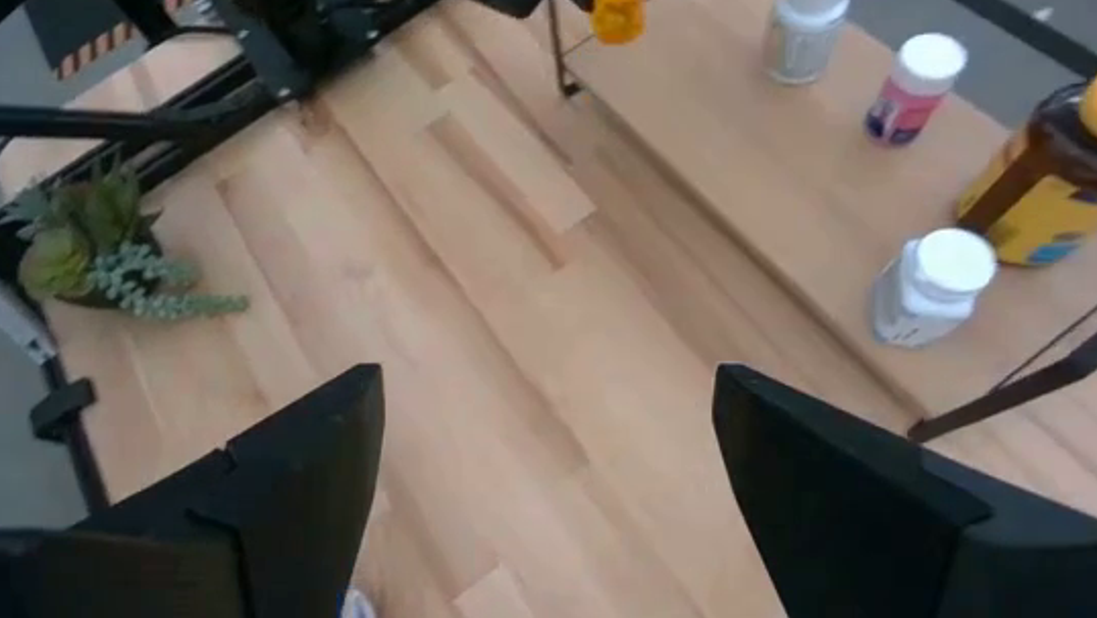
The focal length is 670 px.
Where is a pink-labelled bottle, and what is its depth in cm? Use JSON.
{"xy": [932, 54], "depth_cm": 43.0}
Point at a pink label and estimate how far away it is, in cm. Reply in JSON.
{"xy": [900, 111], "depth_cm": 45.9}
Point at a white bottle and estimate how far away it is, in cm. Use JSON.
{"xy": [932, 282], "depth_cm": 36.4}
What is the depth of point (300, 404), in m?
0.088
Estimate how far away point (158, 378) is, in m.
0.581
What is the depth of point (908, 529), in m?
0.064
